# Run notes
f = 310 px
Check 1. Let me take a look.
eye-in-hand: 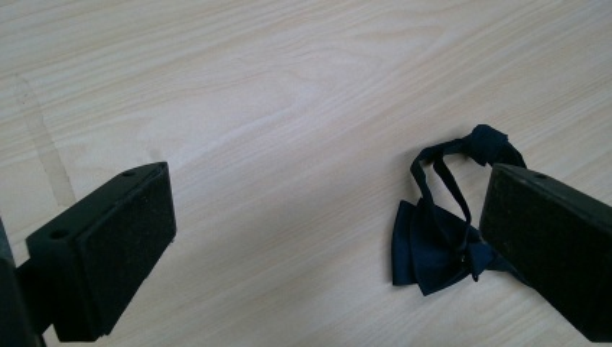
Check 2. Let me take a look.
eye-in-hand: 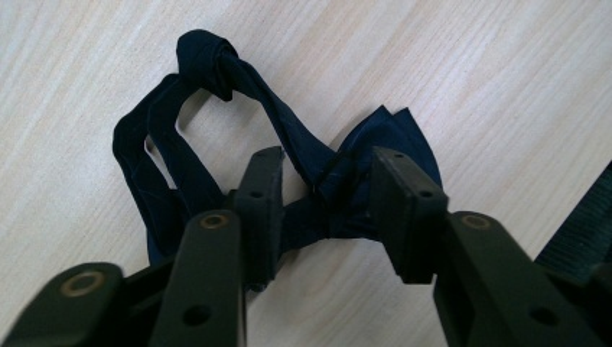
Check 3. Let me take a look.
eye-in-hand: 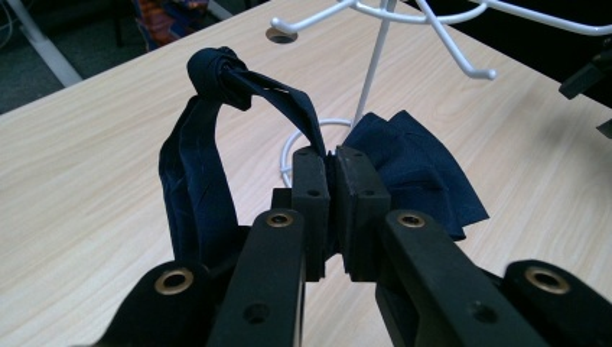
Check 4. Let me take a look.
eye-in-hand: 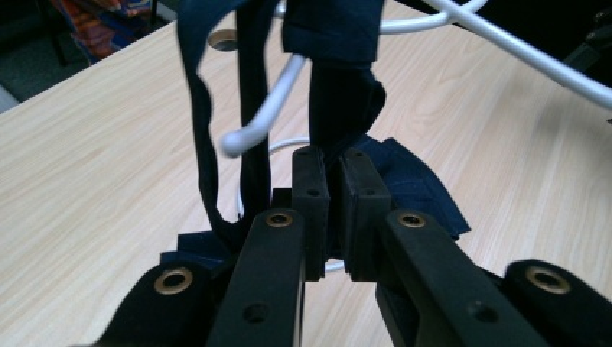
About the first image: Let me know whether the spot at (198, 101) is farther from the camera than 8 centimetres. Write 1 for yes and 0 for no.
1
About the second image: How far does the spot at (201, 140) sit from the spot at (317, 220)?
Approx. 5.6 centimetres
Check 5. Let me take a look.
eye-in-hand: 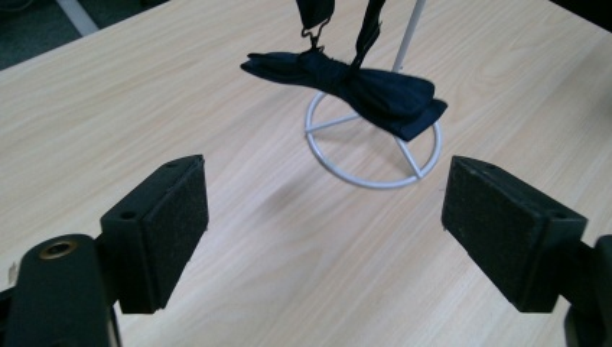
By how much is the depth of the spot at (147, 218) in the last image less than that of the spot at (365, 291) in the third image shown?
20.7 centimetres
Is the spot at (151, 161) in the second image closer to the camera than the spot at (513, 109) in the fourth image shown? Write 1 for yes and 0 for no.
1
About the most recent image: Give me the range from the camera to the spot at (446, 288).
Approx. 24.8 centimetres
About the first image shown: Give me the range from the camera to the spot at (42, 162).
Approx. 17.3 centimetres
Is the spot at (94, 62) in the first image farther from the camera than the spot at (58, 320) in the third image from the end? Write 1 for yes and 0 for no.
0
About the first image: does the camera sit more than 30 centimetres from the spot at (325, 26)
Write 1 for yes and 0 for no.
0
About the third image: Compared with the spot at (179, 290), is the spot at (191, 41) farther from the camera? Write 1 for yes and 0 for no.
1
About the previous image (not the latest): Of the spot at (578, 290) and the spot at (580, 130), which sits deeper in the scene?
The spot at (580, 130)
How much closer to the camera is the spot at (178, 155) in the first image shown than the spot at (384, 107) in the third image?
23.1 centimetres
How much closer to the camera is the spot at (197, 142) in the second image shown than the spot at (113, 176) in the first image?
5.1 centimetres
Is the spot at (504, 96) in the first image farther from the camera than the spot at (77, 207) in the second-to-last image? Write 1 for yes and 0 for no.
0
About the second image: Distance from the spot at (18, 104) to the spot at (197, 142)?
Approx. 7.0 centimetres
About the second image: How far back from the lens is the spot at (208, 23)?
Approx. 12.2 centimetres
